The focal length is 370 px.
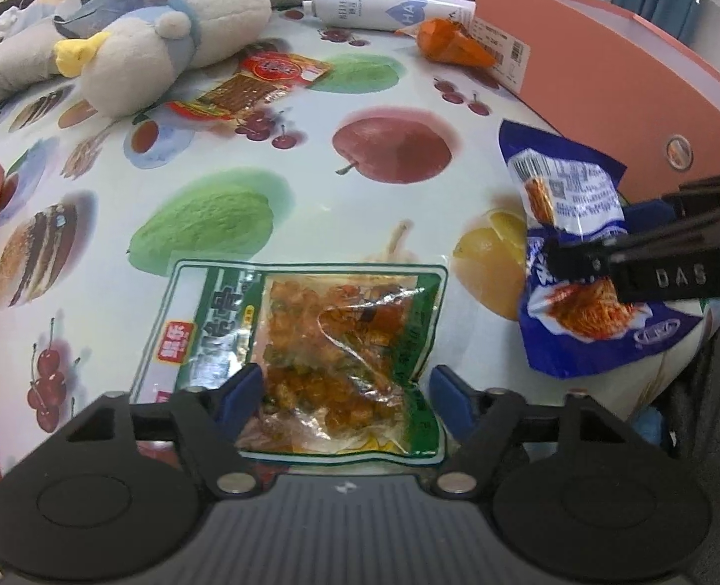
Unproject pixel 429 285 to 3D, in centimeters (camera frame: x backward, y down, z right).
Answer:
(-18.8, -0.4, 3.5)

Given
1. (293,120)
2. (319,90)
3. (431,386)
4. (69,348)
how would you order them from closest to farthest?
(431,386) < (69,348) < (293,120) < (319,90)

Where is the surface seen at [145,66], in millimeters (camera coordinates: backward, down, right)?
(-238, -195, -183)

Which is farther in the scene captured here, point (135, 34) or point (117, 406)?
point (135, 34)

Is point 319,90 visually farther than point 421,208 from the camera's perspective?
Yes

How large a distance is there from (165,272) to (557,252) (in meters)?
0.215

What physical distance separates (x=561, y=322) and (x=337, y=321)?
0.111m

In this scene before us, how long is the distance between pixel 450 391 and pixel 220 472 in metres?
0.082

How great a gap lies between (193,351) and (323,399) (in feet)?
0.228

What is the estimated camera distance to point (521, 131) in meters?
0.207

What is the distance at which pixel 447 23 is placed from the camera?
0.300 metres

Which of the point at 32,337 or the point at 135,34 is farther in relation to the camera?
the point at 135,34

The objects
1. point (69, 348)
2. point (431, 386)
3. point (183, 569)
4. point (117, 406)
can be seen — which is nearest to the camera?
point (183, 569)

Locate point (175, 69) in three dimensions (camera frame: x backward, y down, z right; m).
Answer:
(-0.271, -0.209, -0.171)

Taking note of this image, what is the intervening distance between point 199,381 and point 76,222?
0.171m

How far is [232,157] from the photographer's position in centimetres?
24.9

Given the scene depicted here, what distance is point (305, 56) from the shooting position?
343mm

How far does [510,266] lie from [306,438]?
5.71 inches

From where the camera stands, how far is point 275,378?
155 millimetres

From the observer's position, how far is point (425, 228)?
0.217m

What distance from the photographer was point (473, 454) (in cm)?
7.1

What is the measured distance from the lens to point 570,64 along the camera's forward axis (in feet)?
0.784

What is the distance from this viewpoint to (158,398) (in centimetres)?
15.2
